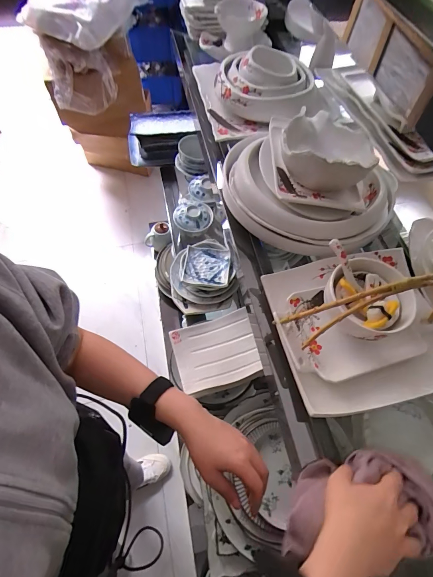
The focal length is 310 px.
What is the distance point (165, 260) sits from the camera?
144.8cm

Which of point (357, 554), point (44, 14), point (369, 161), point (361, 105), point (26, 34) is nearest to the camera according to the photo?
point (357, 554)

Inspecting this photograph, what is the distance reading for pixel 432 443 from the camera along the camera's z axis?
2.087 ft

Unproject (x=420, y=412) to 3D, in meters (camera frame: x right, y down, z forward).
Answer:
(0.447, 0.272, 0.676)

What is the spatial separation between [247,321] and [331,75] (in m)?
0.681

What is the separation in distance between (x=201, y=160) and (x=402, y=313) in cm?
81.0

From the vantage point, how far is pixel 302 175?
0.505 m

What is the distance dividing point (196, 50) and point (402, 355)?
41.09 inches

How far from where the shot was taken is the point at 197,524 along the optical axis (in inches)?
44.51

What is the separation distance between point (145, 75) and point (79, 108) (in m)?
0.974

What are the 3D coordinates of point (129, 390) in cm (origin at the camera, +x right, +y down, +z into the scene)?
(-11.7, 13.7, 41.4)

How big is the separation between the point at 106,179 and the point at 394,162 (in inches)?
80.56

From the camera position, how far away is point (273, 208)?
1.645 ft

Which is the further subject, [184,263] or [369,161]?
[184,263]

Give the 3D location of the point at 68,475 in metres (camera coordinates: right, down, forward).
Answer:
(-0.142, 0.180, 0.296)

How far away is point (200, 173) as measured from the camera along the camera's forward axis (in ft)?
3.489

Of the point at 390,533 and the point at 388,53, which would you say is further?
the point at 388,53

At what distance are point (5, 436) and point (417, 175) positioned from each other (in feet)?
2.510

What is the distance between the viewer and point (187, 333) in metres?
0.693

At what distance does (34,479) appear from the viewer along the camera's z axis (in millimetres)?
237

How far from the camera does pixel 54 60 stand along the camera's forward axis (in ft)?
4.884

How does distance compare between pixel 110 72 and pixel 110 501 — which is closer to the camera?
pixel 110 501

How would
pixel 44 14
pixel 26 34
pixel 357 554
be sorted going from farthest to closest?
1. pixel 26 34
2. pixel 44 14
3. pixel 357 554
